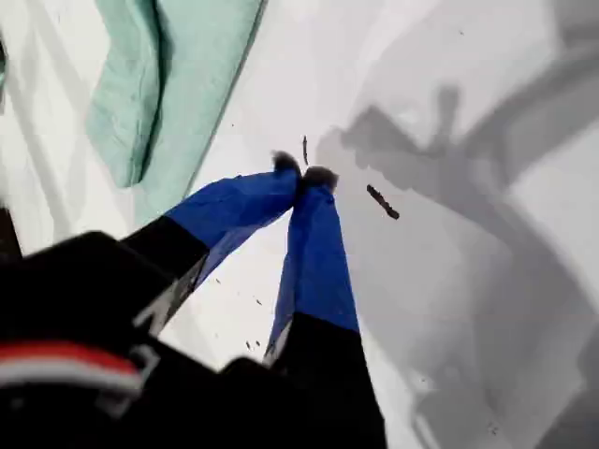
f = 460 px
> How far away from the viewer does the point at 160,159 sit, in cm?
Its depth is about 27.4cm.
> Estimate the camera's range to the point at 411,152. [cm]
The point at 411,152 sits about 15.0cm away.
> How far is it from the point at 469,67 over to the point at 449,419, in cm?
roughly 12.0cm
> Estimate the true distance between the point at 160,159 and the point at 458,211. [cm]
That's roughly 18.8cm.
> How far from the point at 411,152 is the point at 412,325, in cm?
It's about 6.3cm.
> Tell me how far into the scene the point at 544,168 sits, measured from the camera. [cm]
Depth: 12.3cm.
